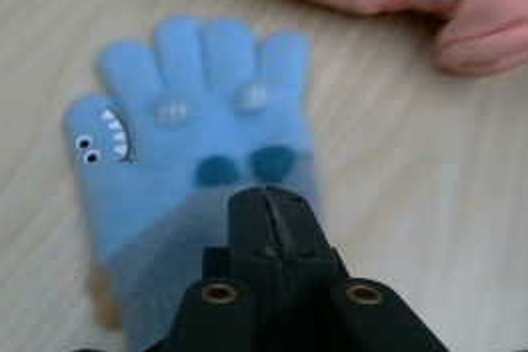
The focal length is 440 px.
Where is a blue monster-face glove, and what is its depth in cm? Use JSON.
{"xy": [193, 171], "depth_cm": 13.5}
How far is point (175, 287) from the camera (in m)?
0.107
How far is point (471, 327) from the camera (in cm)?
12.9
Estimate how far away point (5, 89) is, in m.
0.156
